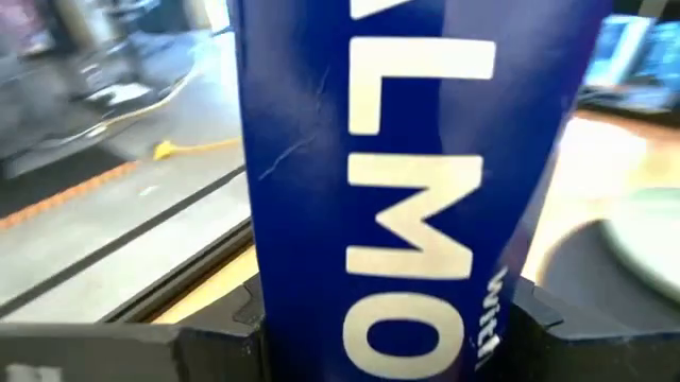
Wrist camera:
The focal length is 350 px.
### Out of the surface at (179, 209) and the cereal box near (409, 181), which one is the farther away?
The surface at (179, 209).

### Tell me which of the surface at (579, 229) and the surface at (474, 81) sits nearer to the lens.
The surface at (474, 81).

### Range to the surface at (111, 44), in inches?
114.6 in.

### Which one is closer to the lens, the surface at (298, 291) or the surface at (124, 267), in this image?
The surface at (298, 291).

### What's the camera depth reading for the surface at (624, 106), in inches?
22.8 in.

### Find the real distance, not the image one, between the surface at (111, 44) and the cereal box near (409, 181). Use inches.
146.3 in.

